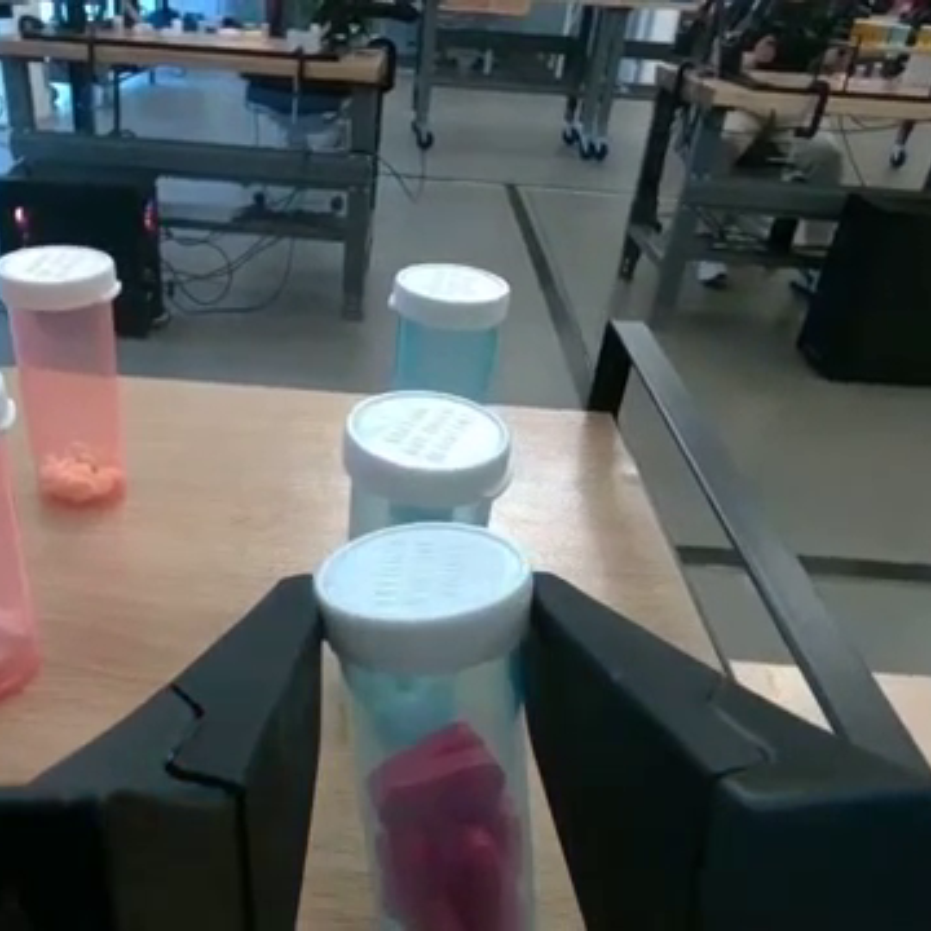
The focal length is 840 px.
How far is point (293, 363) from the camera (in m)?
2.73
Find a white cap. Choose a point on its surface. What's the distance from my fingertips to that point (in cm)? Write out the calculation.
Where the fingertips would meet: at (432, 610), depth ≈ 10.9 cm
White cap: at (428, 583), depth ≈ 10.1 cm
Forward = object depth − fingertip depth = 10.1 − 10.9 = -0.8 cm
Right of the fingertips ≈ -0.1 cm
Down from the fingertips ≈ -0.5 cm
Total distance = √(forward² + right² + down²) = √((-0.8)² + (-0.1)² + (-0.5)²) = 0.9 cm
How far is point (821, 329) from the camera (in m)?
2.98
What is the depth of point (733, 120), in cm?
338.6
